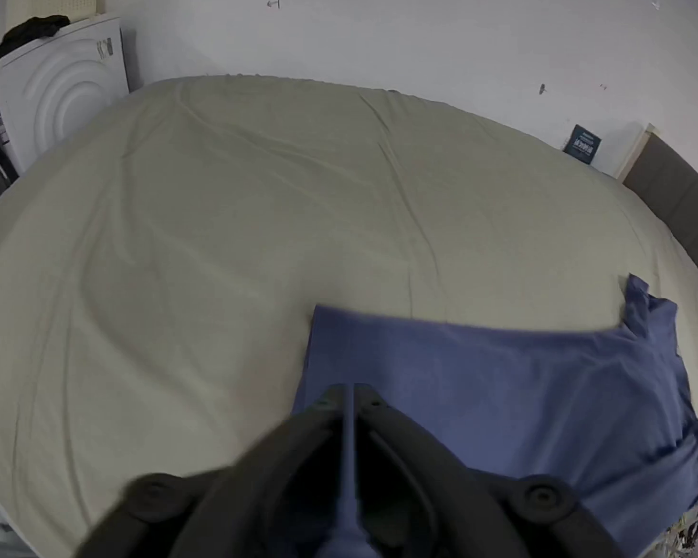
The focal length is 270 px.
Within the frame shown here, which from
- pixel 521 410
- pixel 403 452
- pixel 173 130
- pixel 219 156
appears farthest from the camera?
pixel 173 130

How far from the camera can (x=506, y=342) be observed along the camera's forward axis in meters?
0.203

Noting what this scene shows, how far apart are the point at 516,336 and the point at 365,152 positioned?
31.7 cm

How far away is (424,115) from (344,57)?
410mm

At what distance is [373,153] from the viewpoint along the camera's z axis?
0.372 m

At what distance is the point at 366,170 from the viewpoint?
0.337m

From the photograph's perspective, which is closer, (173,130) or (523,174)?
(173,130)

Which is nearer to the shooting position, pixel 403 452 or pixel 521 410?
pixel 403 452

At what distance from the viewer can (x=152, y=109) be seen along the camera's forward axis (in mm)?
453

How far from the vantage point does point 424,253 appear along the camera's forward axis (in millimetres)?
255

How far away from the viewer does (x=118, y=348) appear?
0.528ft

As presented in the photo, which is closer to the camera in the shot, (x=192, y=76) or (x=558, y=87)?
(x=558, y=87)

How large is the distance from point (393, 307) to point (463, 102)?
907 millimetres

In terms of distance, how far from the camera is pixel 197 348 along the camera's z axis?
17.5cm

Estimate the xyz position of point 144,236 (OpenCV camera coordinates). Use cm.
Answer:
(-21.2, -4.2, 22.7)

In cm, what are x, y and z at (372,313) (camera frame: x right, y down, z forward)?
(1.8, 2.7, 20.9)

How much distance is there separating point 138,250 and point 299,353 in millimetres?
195

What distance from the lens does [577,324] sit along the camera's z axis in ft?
0.736

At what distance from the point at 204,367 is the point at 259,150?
0.988 ft

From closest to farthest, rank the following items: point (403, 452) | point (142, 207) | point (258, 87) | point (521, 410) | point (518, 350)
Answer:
point (403, 452) → point (521, 410) → point (518, 350) → point (142, 207) → point (258, 87)

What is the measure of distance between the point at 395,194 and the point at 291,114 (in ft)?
0.985

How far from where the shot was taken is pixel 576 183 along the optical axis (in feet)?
1.607

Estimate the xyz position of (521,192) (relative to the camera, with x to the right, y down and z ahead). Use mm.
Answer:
(288, -142, 379)
